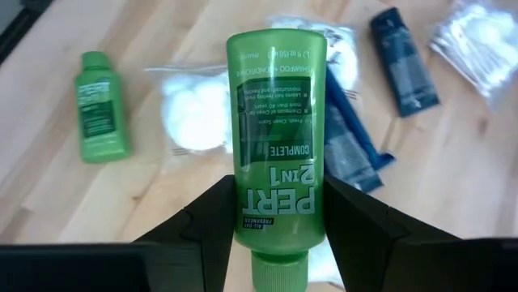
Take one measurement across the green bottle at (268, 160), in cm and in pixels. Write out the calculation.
Real size ~ 3.1 cm
Edges: (233, 160), (323, 160)
Size in the image = 323 - 233 = 90 px
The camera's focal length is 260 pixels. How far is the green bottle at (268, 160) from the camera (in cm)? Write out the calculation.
Depth = focal length * real size / size in the image = 260 * 3.1 / 90 = 9.0 cm
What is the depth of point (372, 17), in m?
0.280
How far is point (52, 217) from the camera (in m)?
0.223
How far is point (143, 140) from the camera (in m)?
0.241
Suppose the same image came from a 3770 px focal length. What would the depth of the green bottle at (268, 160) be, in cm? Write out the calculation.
Depth = focal length * real size / size in the image = 3770 * 3.1 / 90 = 129.9 cm
